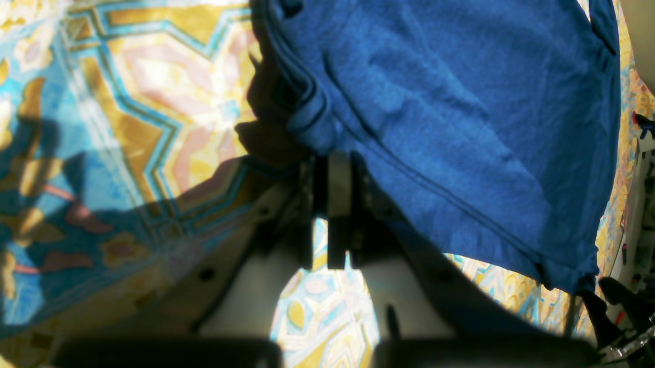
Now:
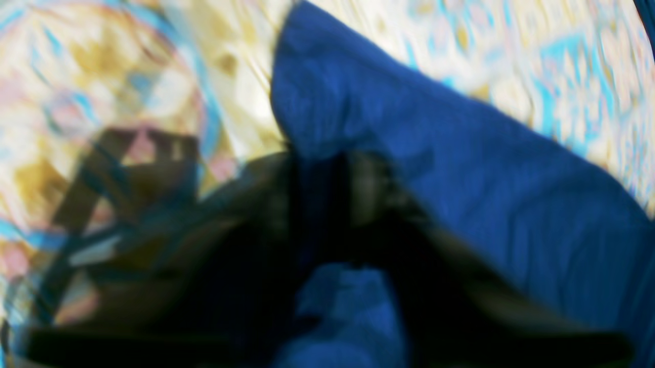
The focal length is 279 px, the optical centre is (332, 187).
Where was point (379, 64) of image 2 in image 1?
out of view
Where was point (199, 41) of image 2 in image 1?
out of view
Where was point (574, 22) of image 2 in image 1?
out of view
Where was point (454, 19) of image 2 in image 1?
out of view
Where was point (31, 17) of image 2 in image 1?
out of view
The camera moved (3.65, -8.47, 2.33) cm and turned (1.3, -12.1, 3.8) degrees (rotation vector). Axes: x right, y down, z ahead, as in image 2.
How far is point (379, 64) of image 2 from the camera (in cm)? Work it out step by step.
Match in image 1: out of view, so can't triangulate
Depth by eye ~ 12.3 cm
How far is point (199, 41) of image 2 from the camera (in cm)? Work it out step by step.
Match in image 1: out of view, so can't triangulate
Depth by eye ~ 9.9 cm
